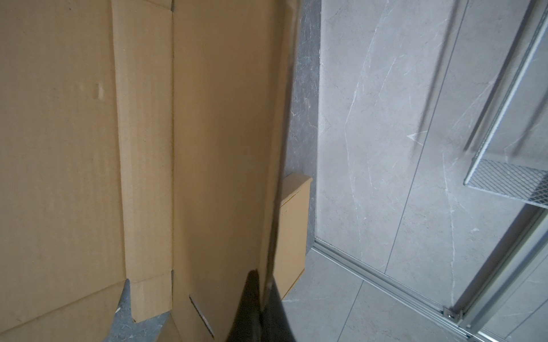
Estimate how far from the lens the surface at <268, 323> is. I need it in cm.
about 6.2 centimetres

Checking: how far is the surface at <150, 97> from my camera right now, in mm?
about 177 millimetres

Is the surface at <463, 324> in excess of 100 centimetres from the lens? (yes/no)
no

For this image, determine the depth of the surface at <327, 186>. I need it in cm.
about 61.3 centimetres

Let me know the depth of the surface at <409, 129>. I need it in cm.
about 40.4 centimetres

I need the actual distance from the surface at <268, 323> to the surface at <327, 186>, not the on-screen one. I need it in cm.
about 58.8 centimetres

